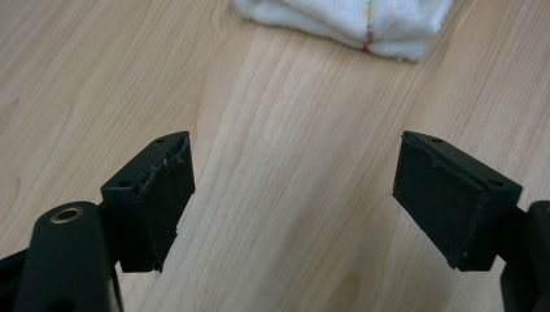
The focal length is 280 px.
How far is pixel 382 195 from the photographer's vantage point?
13.3 cm

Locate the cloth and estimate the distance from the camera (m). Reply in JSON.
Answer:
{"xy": [346, 21], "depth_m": 0.150}

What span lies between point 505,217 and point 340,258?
7.4cm

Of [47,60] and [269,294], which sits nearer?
[269,294]

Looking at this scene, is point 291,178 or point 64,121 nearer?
point 291,178

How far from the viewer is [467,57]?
14.3 centimetres

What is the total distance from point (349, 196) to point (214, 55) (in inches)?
5.06

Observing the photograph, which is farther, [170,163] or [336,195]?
[336,195]

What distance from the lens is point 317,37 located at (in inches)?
6.78

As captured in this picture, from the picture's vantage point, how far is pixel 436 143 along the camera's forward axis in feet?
0.284

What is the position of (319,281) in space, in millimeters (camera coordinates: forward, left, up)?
(128, -20, -57)

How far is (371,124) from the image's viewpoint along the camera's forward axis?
0.476ft

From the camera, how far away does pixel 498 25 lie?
14.4 centimetres

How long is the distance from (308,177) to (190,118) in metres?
0.085

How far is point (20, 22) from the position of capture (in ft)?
0.894

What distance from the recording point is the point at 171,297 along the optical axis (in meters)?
0.144

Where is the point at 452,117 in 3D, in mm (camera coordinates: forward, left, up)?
(135, -86, 19)
